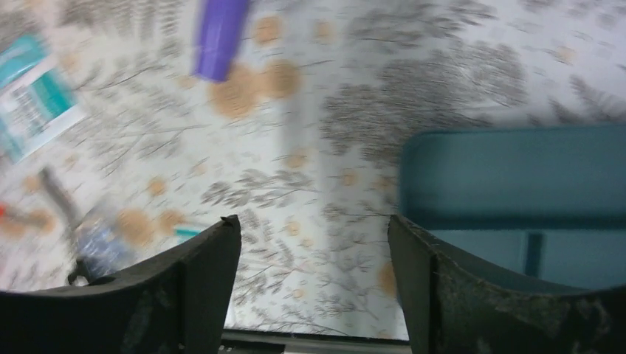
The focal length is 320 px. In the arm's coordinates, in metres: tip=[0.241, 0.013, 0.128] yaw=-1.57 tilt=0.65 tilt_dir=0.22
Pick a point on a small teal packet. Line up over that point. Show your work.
Small teal packet: pixel (40, 110)
Where the gripper would land: (340, 167)
Gap right in the picture ≈ -0.279 m
Gap up in the picture ≈ 0.049 m
Picture right, in the arm's axes = (cos(yaw), sin(yaw)) = (cos(-1.57), sin(-1.57)) = (0.001, -1.000)
Picture up, in the arm's axes = (-sin(yaw), cos(yaw)) = (1.000, 0.001)
Move = gap right × picture right + gap up × picture up = -0.279 × (0.001, -1.000) + 0.049 × (1.000, 0.001) = (0.049, 0.279) m
Target = tip + move = (0.241, 0.013) + (0.049, 0.279) = (0.290, 0.292) m
Length of the move = √(0.049² + 0.279²) = 0.283 m
Lined up to begin with (within 0.02 m)? 0.283 ≥ 0.02, so no
